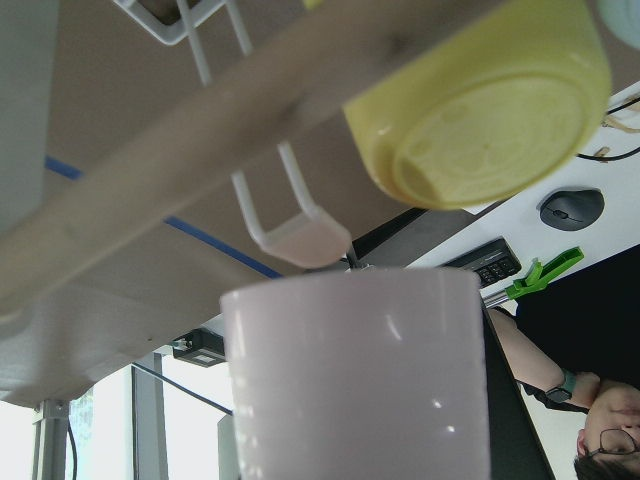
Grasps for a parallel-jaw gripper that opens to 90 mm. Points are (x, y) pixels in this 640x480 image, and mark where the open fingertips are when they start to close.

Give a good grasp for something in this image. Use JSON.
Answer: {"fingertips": [[241, 204], [347, 132]]}

